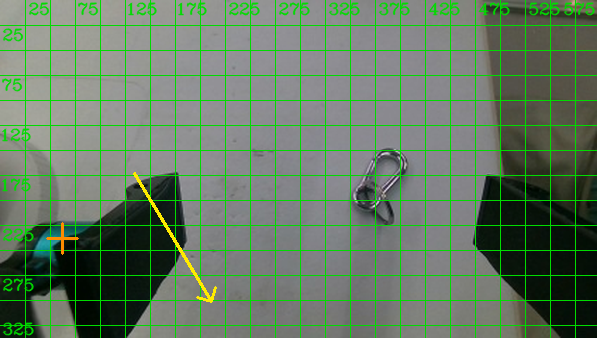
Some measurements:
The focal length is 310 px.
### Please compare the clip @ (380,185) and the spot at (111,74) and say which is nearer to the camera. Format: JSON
{"result": "clip @ (380,185)"}

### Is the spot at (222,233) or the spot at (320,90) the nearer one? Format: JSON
{"result": "spot at (222,233)"}

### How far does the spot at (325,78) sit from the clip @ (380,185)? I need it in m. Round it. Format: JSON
{"result_m": 0.10}

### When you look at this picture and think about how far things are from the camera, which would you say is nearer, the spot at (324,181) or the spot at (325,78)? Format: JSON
{"result": "spot at (324,181)"}

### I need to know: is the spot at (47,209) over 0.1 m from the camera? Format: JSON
{"result": true}

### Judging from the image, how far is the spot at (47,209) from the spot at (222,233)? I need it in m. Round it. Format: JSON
{"result_m": 0.13}

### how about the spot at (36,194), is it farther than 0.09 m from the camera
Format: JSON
{"result": true}

